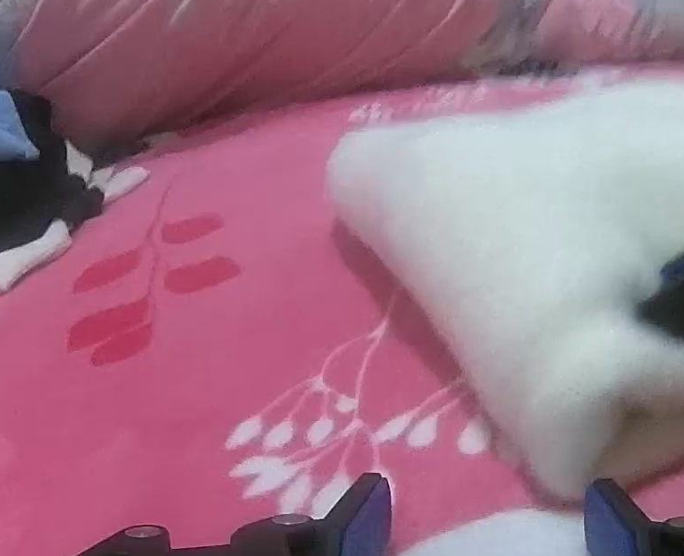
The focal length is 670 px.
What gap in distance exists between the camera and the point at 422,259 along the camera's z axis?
23.8cm

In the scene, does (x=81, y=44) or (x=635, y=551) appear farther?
(x=81, y=44)

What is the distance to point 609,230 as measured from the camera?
0.198m

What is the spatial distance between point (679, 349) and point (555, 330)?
34mm

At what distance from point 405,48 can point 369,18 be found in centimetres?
6.6

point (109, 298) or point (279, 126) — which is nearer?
point (109, 298)

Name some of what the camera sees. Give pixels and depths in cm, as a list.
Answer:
- bed (125,391): 26.6 cm

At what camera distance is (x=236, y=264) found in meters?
0.382

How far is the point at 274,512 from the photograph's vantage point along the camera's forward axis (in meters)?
0.182

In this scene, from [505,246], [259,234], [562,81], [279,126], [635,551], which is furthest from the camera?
[562,81]

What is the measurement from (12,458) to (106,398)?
0.161ft

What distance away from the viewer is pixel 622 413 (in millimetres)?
159

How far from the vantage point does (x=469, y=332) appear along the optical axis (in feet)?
0.669

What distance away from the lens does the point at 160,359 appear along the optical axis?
290mm

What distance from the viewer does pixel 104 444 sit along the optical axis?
23.0cm

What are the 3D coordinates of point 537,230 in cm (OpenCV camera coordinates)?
(6.1, -1.5, 20.3)

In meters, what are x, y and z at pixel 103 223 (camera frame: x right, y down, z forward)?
(-0.189, -0.045, 0.503)

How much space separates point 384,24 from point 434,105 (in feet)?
0.401
